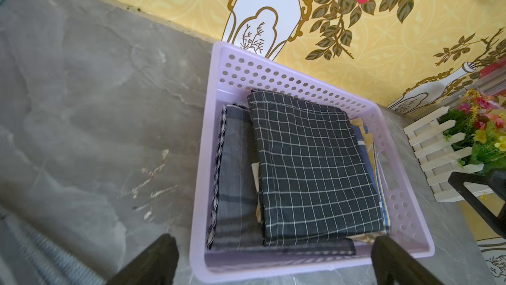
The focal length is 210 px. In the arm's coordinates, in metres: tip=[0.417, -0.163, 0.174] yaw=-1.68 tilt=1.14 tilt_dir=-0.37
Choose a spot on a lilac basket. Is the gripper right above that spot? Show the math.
Lilac basket: pixel (242, 71)
Going straight down, the gripper lands at: (193, 266)
Offset right in the image ~ 0.014 m
Offset up in the image ~ 0.236 m
Image right, in the arm's axes = (cos(yaw), sin(yaw)) = (cos(-1.68), sin(-1.68)) = (-0.109, -0.994)
Image up, in the arm's axes = (-sin(yaw), cos(yaw)) = (0.994, -0.109)
Move = offset right * image right + offset up * image up = 0.014 * (-0.109, -0.994) + 0.236 * (0.994, -0.109) = (0.233, -0.040) m
New position = tip + move = (0.417, -0.163) + (0.233, -0.040) = (0.650, -0.203) m
Distance to move = sqrt(0.233**2 + (-0.040)**2) = 0.236 m
Lined up (within 0.02 m)? 0.236 >= 0.02, so no
